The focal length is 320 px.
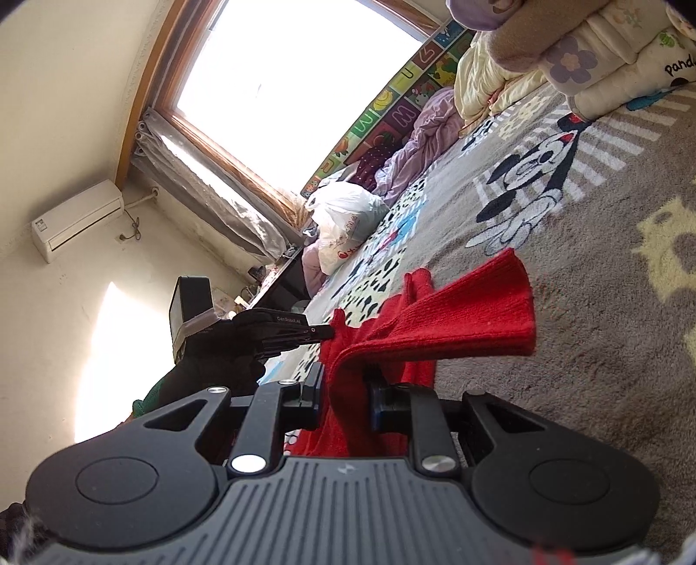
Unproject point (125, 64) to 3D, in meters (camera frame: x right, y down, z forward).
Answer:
(-1.449, -1.529, 1.363)

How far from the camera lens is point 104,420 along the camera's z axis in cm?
137.3

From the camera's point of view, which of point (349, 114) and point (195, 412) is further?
point (349, 114)

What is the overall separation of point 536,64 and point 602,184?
0.149m

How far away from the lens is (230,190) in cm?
201.1

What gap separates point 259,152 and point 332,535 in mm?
2238

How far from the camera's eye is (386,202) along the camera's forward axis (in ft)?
4.209

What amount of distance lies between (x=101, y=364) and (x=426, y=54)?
248.3cm

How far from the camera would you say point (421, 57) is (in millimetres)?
1250

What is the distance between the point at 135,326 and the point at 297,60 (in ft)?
6.409

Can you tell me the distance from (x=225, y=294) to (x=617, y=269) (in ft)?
8.140

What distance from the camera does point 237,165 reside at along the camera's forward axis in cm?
200.3

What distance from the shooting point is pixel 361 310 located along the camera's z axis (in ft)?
1.764

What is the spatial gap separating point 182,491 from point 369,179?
1474mm

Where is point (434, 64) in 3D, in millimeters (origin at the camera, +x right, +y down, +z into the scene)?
(447, -1129, 1260)

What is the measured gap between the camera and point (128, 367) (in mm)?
1643

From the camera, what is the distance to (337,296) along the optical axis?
870 mm

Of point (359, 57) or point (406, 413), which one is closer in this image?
point (406, 413)

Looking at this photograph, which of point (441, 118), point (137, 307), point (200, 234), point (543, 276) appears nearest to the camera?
point (543, 276)

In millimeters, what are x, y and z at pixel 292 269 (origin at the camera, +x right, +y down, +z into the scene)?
(-362, -172, 2283)

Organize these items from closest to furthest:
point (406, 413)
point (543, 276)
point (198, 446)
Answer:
point (198, 446) → point (406, 413) → point (543, 276)

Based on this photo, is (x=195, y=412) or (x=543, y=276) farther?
(x=543, y=276)

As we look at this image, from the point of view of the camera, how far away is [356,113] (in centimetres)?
164.7
